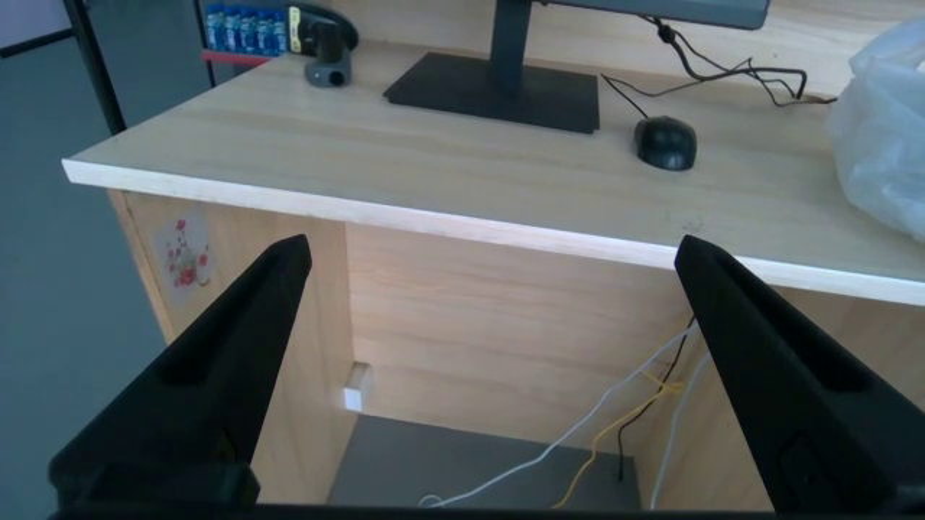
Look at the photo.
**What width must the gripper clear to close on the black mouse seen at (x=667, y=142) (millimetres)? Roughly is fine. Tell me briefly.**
Best guess: 52 mm.

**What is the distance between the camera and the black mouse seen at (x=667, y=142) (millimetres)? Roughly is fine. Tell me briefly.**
About 421 mm from the camera.

